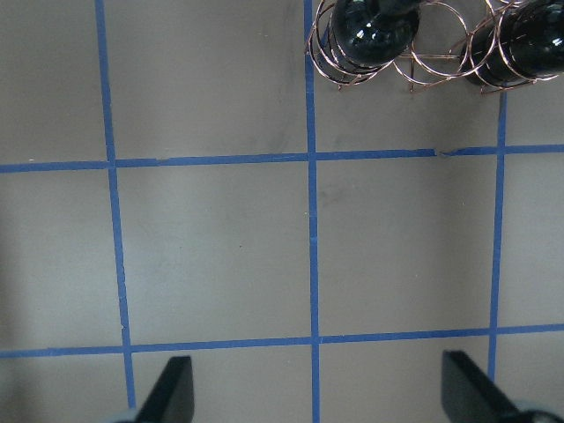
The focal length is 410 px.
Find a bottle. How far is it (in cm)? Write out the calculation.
Pixel: (373, 30)
Endpoints: (333, 33), (415, 33)
Span in pixels = 415 − 333 = 82 px
True span ≈ 6.6 cm
Distance from the camera = focal length × true span ÷ span in pixels = 410 × 6.6 ÷ 82 = 33.0 cm
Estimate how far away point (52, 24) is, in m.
0.471
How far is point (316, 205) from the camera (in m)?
0.511
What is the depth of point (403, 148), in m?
0.504
